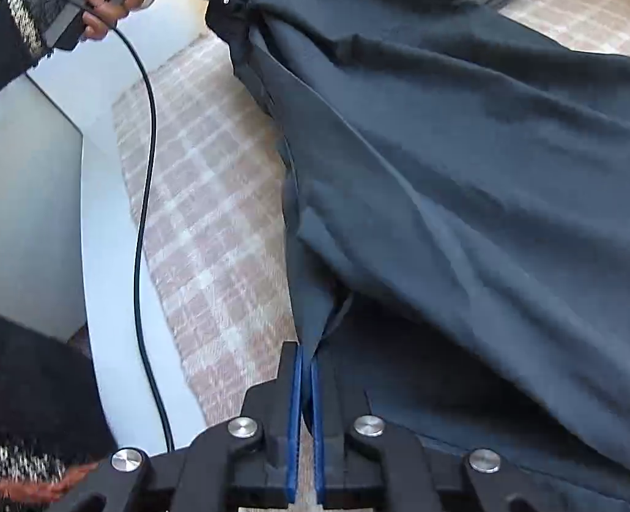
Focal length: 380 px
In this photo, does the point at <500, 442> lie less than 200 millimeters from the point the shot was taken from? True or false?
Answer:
True.
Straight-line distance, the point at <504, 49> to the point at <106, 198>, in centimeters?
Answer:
Roughly 36.8 centimeters.
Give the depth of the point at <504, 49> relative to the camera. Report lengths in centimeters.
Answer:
Roughly 19.3 centimeters.
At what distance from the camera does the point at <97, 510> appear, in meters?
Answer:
Roughly 0.052 meters.
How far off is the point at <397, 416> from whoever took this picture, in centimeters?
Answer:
Roughly 12.9 centimeters.
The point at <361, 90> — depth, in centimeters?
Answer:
Roughly 21.5 centimeters.
